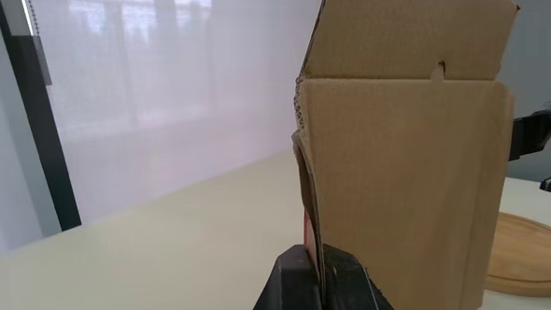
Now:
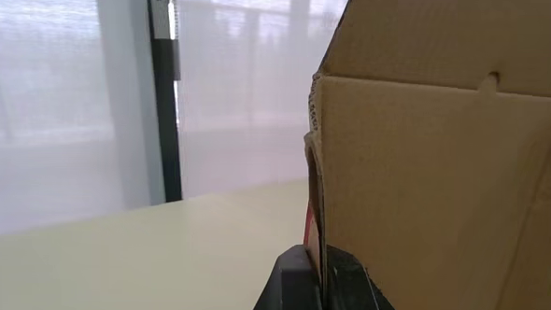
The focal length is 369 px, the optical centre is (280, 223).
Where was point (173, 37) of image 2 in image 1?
[33, 33]
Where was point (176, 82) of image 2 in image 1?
[47, 87]
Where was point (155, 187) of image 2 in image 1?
[45, 213]
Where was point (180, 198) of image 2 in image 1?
[80, 222]
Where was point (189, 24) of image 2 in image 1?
[51, 19]
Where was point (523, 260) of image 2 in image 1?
[478, 235]
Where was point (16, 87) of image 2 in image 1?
out of view
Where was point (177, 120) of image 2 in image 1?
[58, 132]
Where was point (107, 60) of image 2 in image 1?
out of view
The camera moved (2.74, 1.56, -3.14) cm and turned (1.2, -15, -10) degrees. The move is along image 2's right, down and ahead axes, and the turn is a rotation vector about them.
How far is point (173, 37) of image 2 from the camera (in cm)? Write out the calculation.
Same point in image 1: (33, 33)
Lens distortion: too large to triangulate
Depth ≈ 62.7 cm
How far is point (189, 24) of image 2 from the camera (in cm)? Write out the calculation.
Same point in image 1: (51, 19)
Lens distortion: too large to triangulate
Depth ≈ 63.7 cm
